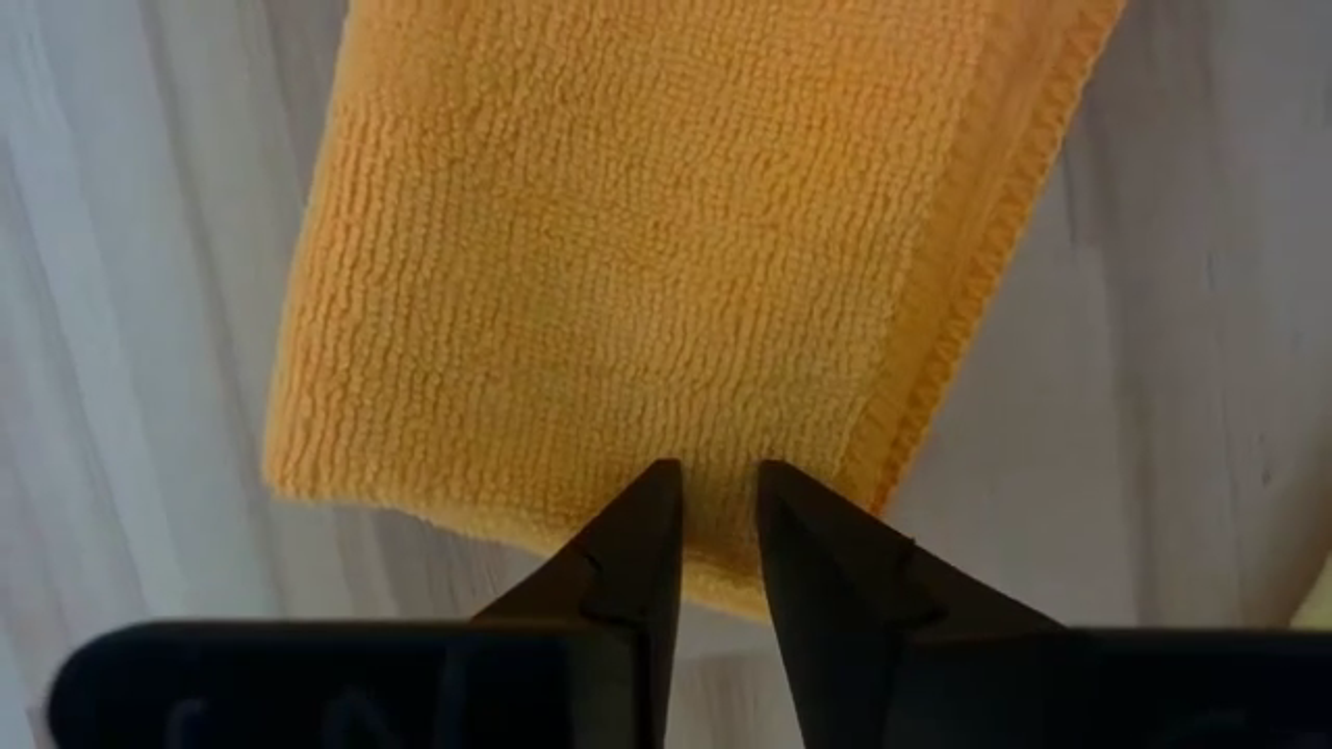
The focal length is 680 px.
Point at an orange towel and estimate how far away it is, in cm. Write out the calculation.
Pixel: (648, 250)
Edges: (317, 172), (979, 318)
Size in pixels = sqrt((979 - 317)^2 + (318 - 172)^2) = 678 px
Actual size: about 10.5 cm
Depth = focal length * actual size / size in pixels = 680 * 10.5 / 678 = 10.5 cm
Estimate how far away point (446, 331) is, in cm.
10.3
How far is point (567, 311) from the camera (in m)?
0.11
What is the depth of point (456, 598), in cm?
13.1
